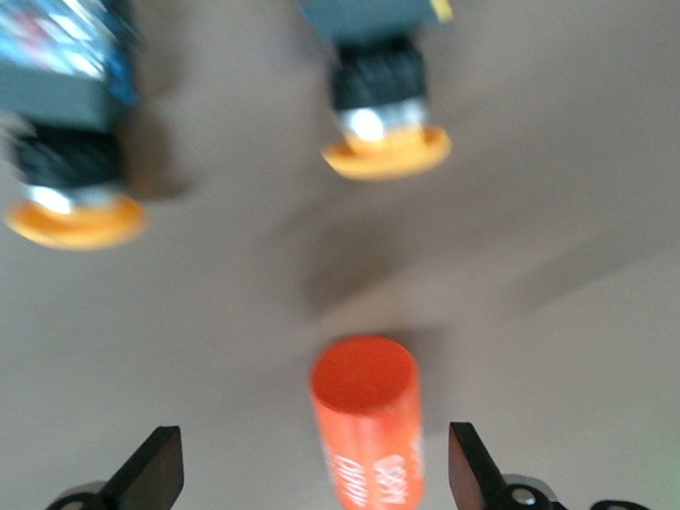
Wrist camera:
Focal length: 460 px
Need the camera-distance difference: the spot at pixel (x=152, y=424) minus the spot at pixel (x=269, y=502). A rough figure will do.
-4 centimeters
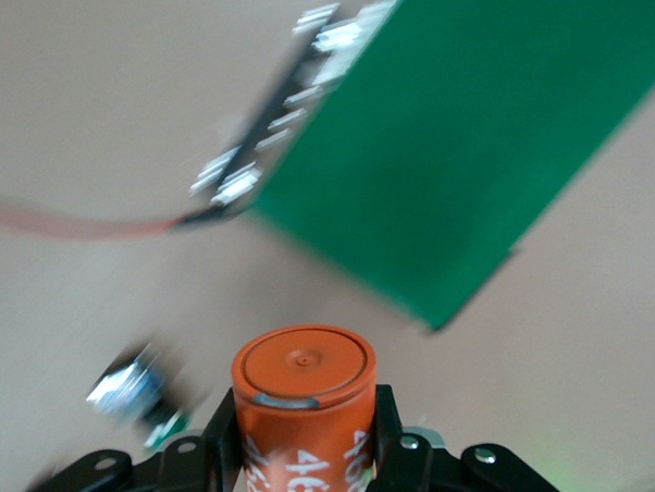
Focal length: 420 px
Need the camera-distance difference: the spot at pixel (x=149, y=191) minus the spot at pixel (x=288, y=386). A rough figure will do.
19 centimeters
